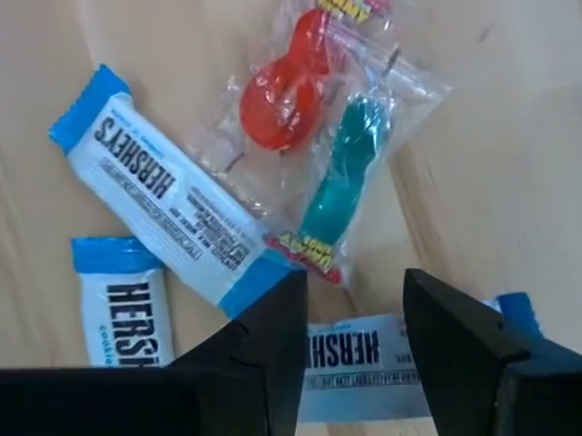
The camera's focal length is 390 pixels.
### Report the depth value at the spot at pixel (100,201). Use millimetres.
146 mm.

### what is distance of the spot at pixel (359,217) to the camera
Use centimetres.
12.2 cm.

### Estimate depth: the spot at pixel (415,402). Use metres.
0.104 m.

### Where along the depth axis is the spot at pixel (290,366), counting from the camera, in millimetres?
78 mm.

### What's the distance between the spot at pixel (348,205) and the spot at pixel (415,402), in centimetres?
5.7 cm.

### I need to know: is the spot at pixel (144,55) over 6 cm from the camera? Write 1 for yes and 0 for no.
1

